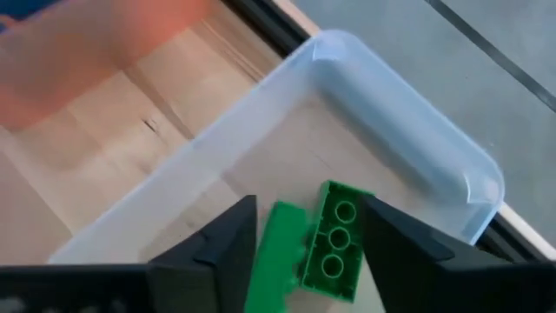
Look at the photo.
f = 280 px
Lateral offset direction of the green block located at (x=328, y=273) relative to the TCP: left or right?
A. left
B. right
B. right

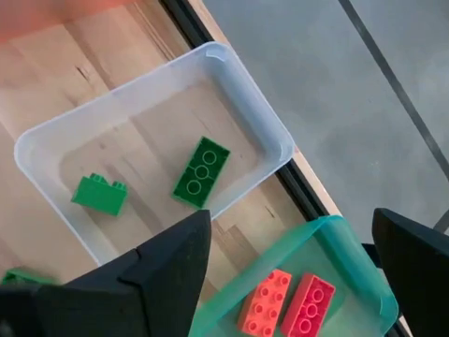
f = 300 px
Lateral offset direction of the red block located at (x=310, y=304) relative to the TCP: left or right?
A. right
B. left
A. right

